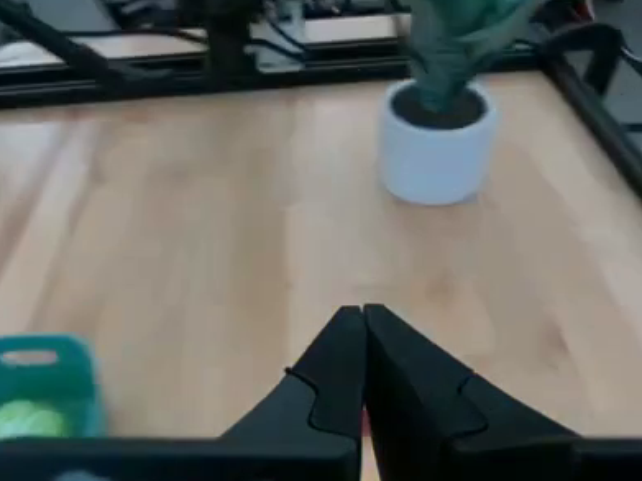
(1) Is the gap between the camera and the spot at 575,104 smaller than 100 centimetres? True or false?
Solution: true
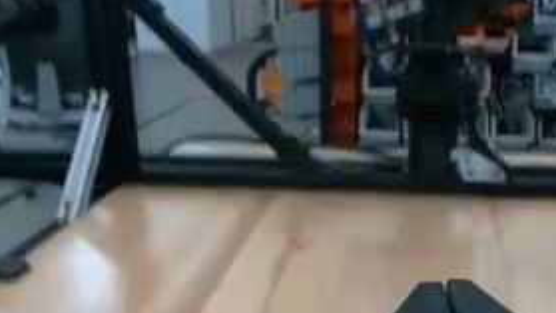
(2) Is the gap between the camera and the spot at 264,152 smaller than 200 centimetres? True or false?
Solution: true
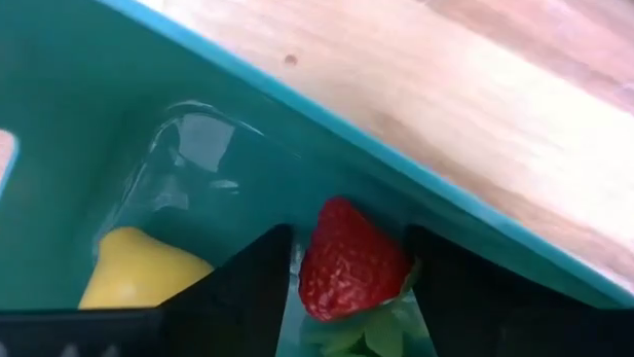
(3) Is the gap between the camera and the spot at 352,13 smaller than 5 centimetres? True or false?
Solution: false
